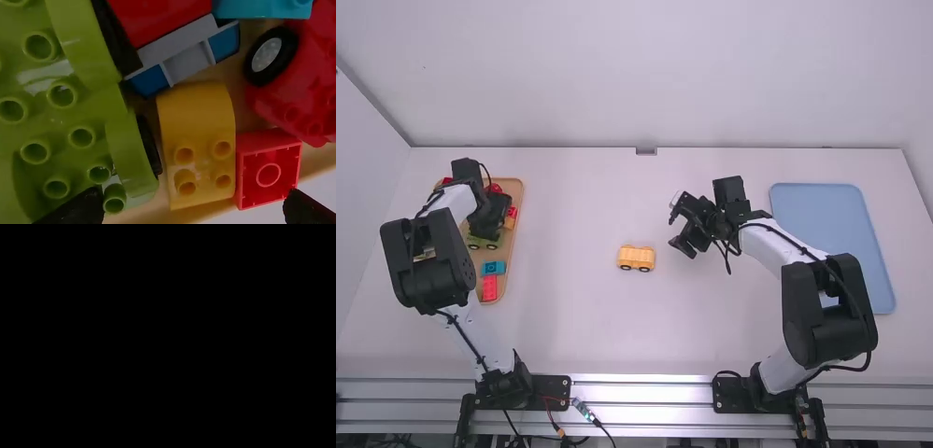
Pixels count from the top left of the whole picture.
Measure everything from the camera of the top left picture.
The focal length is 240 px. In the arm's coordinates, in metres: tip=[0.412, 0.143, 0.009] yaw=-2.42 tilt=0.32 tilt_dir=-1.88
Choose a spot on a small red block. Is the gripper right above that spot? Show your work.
Small red block: at (268, 170)
Where the gripper would land: (186, 187)
Offset right in the image ~ 0.043 m
Offset up in the image ~ 0.000 m
Image right, in the arm's axes = (cos(yaw), sin(yaw)) = (cos(-2.42), sin(-2.42)) = (-0.751, -0.661)
Image up, in the arm's axes = (-sin(yaw), cos(yaw)) = (0.661, -0.751)
Move = offset right * image right + offset up * image up = 0.043 * (-0.751, -0.661) + 0.000 * (0.661, -0.751) = (-0.032, -0.028) m
New position = tip + move = (0.412, 0.143) + (-0.032, -0.028) = (0.380, 0.115) m
Length of the move = sqrt((-0.032)**2 + (-0.028)**2) = 0.043 m
Lined up (within 0.02 m)? 0.043 >= 0.02, so no
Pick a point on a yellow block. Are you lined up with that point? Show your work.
Yellow block: at (197, 144)
Where the gripper would land: (186, 187)
Offset right in the image ~ 0.005 m
Offset up in the image ~ 0.019 m
Image right, in the arm's axes = (cos(yaw), sin(yaw)) = (cos(-2.42), sin(-2.42)) = (-0.751, -0.661)
Image up, in the arm's axes = (-sin(yaw), cos(yaw)) = (0.661, -0.751)
Move = offset right * image right + offset up * image up = 0.005 * (-0.751, -0.661) + 0.019 * (0.661, -0.751) = (0.009, -0.018) m
New position = tip + move = (0.412, 0.143) + (0.009, -0.018) = (0.421, 0.125) m
Length of the move = sqrt(0.009**2 + (-0.018)**2) = 0.02012 m
Lined up (within 0.02 m)? 0.02012 >= 0.02, so no
